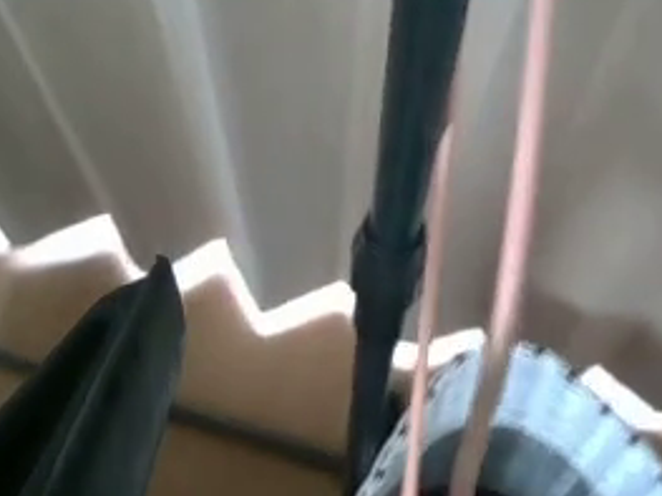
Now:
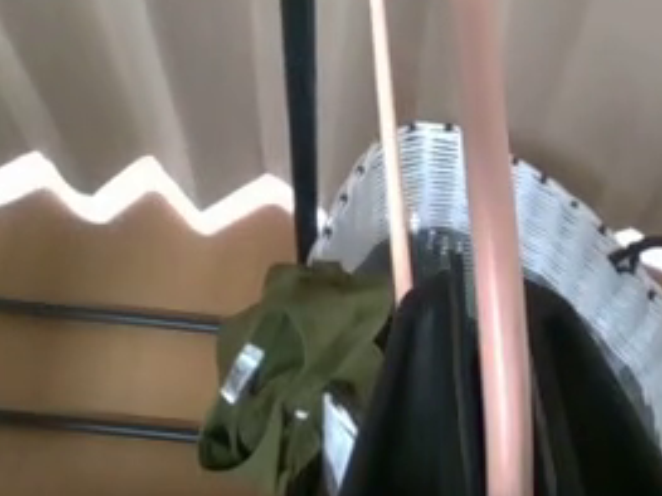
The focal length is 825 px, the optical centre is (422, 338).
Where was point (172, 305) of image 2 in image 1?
[220, 406]
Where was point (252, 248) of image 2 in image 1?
[311, 355]
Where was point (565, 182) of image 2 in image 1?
[657, 348]
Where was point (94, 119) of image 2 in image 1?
[170, 210]
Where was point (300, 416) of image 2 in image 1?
out of view
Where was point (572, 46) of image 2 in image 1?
out of view
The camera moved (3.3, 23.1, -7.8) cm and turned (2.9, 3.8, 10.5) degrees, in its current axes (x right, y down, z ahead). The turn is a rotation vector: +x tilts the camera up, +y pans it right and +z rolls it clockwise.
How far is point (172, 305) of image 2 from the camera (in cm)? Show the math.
In image 1: (220, 406)
Lens distortion: small
With the camera's turn undone = (220, 406) rotated by (-2.9, -3.8, -10.5) degrees = (180, 491)
Disparity in y = 491 - 305 = 186 px
Pixels from centre = 491 - 338 = 153 px
Depth = (focal length * move down - pixels from centre * move ahead) / disparity = (825 * 23.1 - 153 * (-7.8)) / 186 = (19057.5 - (-1193.4)) / 186 = 20250.9 / 186 = 108.9 cm
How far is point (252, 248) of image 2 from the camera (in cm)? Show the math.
In image 1: (311, 355)
Lens distortion: small
With the camera's turn undone = (311, 355) rotated by (-2.9, -3.8, -10.5) degrees = (263, 422)
Disparity in y = 422 - 248 = 174 px
Pixels from centre = 422 - 338 = 84 px
Depth = (focal length * move down - pixels from centre * move ahead) / disparity = (825 * 23.1 - 84 * (-7.8)) / 174 = (19057.5 - (-655.2)) / 174 = 19712.7 / 174 = 113.3 cm
